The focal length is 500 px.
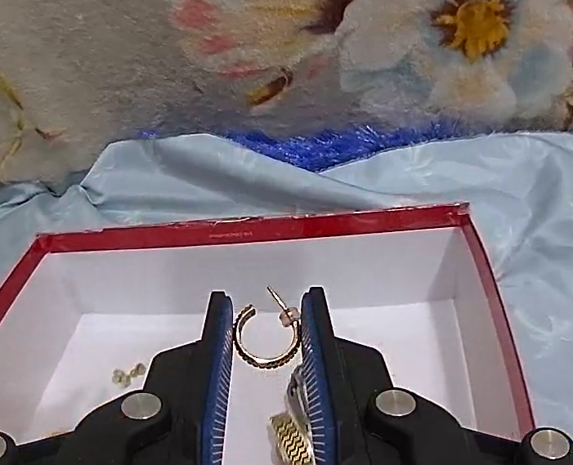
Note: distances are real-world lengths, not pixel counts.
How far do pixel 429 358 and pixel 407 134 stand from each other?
22.4 centimetres

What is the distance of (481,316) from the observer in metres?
0.29

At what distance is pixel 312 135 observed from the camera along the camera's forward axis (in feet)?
1.62

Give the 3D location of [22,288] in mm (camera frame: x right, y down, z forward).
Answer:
(-198, 46, 345)

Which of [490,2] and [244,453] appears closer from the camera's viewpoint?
[244,453]

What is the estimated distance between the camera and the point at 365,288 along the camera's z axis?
369mm

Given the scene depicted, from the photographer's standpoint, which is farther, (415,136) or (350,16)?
(415,136)

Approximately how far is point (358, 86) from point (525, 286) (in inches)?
9.03

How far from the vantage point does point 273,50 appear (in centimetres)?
42.4

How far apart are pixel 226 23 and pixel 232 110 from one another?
9.7 cm

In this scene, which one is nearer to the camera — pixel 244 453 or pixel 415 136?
pixel 244 453

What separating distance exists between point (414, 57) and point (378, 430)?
0.39m

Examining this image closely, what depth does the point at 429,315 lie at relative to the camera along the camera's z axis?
1.192ft

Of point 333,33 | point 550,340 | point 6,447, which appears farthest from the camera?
point 333,33

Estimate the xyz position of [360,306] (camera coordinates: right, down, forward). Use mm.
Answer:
(57, 57, 381)

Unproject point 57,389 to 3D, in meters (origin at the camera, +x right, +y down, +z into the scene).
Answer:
(-0.177, 0.126, 0.355)

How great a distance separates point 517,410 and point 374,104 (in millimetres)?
323

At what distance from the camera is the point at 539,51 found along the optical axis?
0.39 m

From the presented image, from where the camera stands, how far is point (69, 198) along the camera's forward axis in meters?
0.51

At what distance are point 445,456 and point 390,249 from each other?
282mm

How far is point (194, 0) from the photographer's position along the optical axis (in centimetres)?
39.2

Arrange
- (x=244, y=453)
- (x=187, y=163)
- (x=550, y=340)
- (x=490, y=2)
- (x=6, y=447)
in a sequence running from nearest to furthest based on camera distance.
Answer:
(x=6, y=447), (x=244, y=453), (x=550, y=340), (x=490, y=2), (x=187, y=163)

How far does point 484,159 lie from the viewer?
0.42 m
